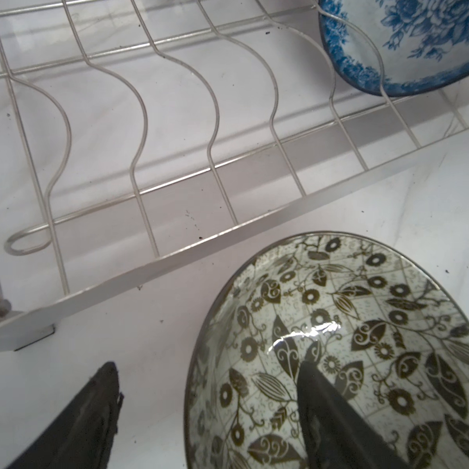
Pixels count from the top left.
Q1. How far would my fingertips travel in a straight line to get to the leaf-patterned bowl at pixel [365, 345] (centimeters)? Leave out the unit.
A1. 9.1

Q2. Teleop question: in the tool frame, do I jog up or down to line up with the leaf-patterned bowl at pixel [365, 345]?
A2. down

